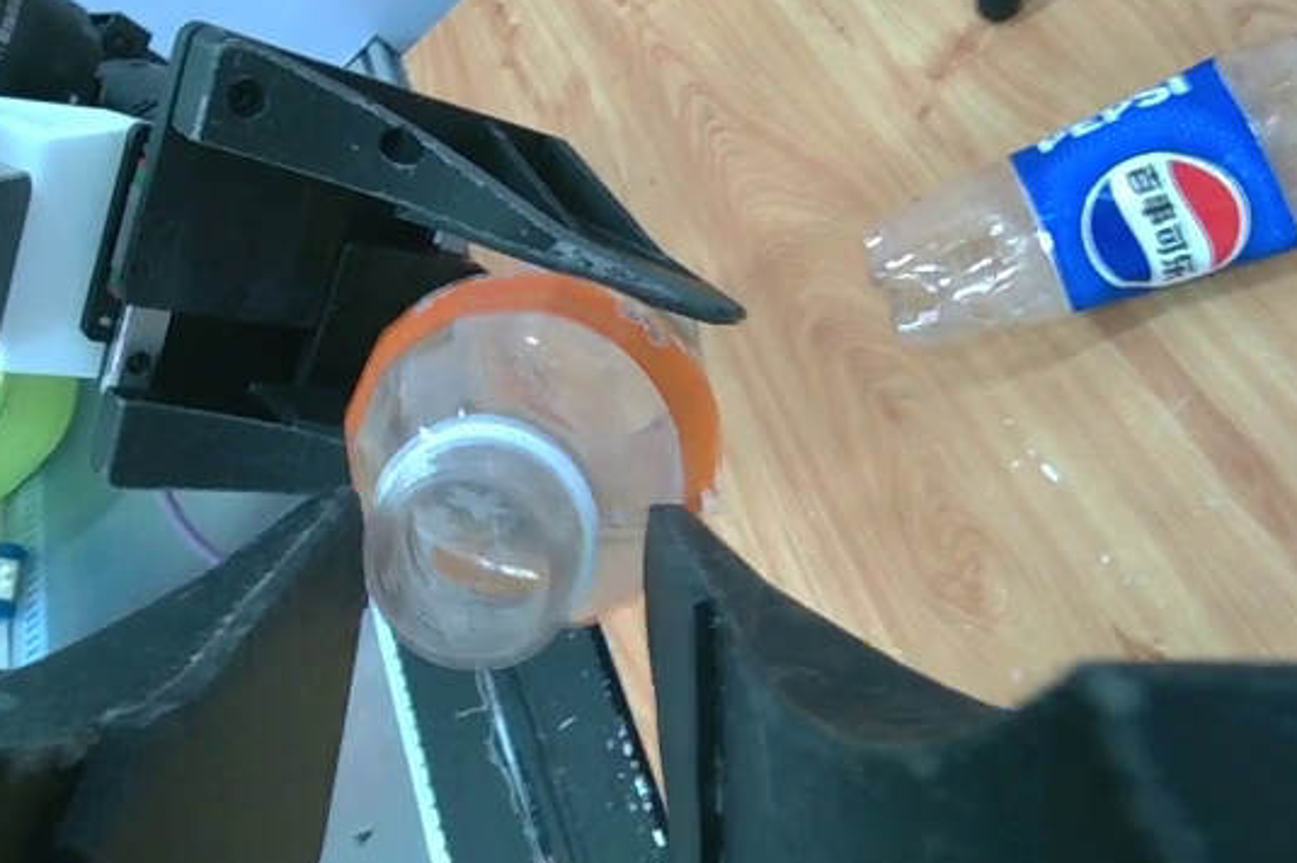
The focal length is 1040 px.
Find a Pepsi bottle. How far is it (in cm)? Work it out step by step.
Position in the image: (1227, 166)
Opposite edges: (1197, 66), (1260, 257)
Span in the image = sqrt((1260 - 1197)^2 + (257 - 66)^2) = 201 px
Physical span ≈ 7.5 cm
Distance from the camera = focal length * physical span / span in the image = 1040 * 7.5 / 201 = 38.8 cm
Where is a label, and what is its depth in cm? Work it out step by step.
Position in the image: (1147, 178)
Opposite edges: (1112, 106), (1189, 276)
Span in the image = sqrt((1189 - 1112)^2 + (276 - 106)^2) = 187 px
Physical span ≈ 7.0 cm
Distance from the camera = focal length * physical span / span in the image = 1040 * 7.0 / 187 = 38.9 cm
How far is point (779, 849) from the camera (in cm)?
6.1
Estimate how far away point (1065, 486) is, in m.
0.400
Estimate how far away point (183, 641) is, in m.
0.090
